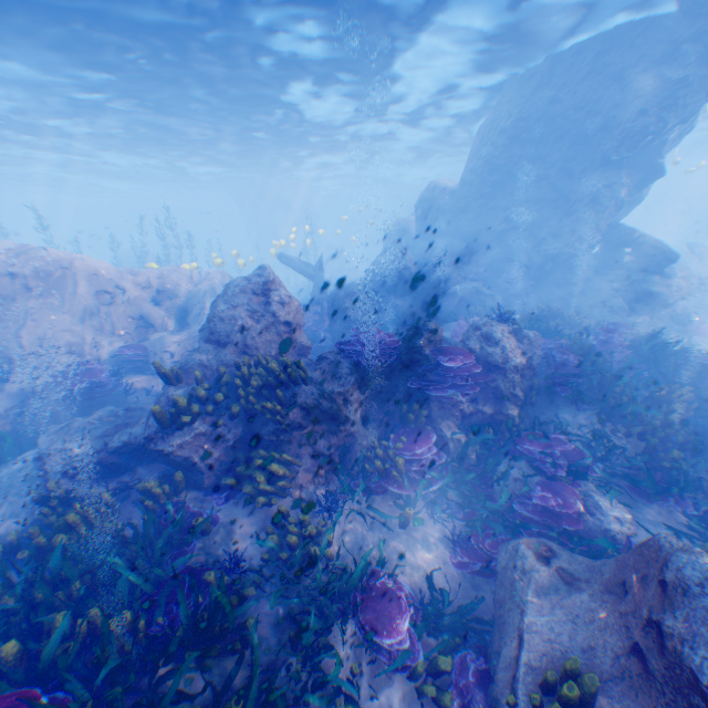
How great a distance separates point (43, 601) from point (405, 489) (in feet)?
18.3

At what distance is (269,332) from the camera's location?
8352 mm

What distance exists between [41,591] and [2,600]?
0.55 metres

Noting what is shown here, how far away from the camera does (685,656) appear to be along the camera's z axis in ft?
10.5

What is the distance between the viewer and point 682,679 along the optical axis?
3195mm

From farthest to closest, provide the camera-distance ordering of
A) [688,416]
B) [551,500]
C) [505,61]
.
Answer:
[505,61] → [688,416] → [551,500]

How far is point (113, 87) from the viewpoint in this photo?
17453 mm

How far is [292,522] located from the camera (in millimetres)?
6090

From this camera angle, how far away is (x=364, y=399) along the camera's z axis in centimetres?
777

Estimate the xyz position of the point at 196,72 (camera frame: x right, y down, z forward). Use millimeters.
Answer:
(-7208, -12874, 16188)

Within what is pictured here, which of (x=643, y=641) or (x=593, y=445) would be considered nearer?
(x=643, y=641)

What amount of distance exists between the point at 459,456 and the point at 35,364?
43.0ft

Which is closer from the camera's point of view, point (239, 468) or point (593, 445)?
point (239, 468)

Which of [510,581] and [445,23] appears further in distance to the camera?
[445,23]

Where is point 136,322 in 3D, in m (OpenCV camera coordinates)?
(-8.15, -1.18, 13.27)

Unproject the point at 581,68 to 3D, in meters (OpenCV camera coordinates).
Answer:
(9.71, -12.22, 15.12)

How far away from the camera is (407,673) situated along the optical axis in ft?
15.5

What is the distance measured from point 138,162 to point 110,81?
20.0 meters

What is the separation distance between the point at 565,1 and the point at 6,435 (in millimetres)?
21634

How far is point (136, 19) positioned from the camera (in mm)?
12164

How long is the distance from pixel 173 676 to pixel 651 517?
8.33 metres

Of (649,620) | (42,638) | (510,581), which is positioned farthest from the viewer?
(510,581)

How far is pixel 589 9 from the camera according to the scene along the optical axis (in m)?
12.6
